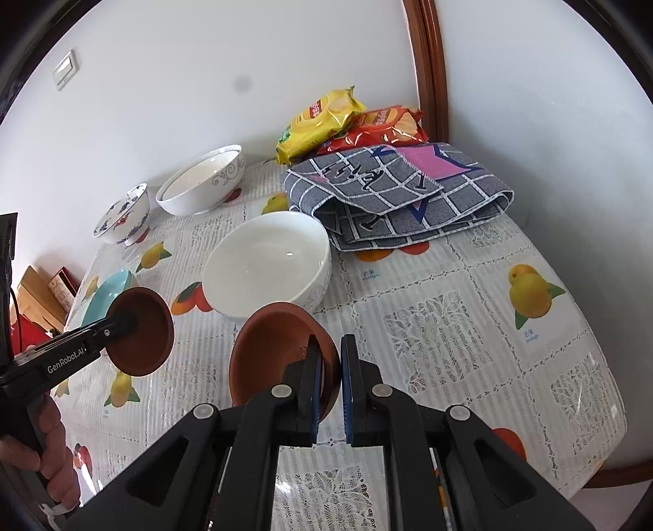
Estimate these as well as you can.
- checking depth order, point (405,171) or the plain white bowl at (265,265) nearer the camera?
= plain white bowl at (265,265)
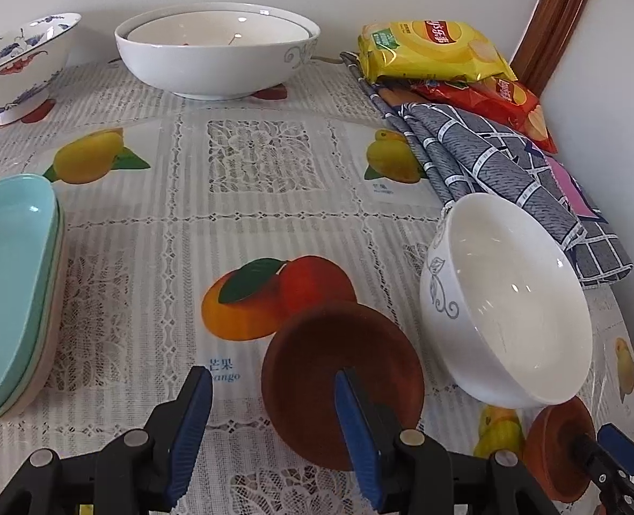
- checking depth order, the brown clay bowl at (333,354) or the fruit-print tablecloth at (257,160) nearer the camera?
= brown clay bowl
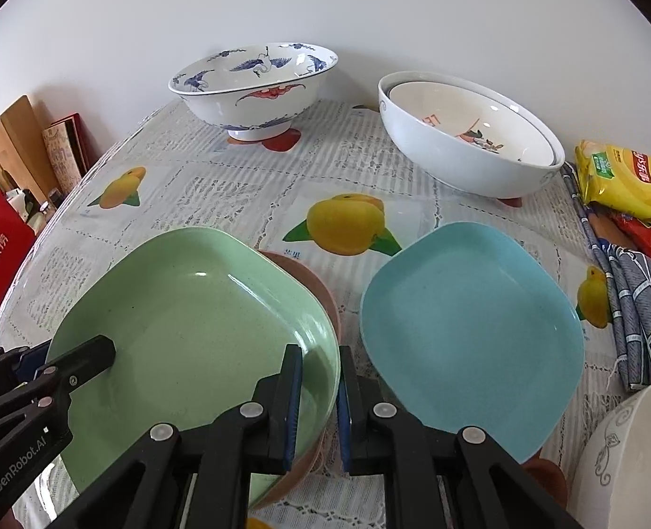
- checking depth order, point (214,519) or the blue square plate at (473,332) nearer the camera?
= point (214,519)
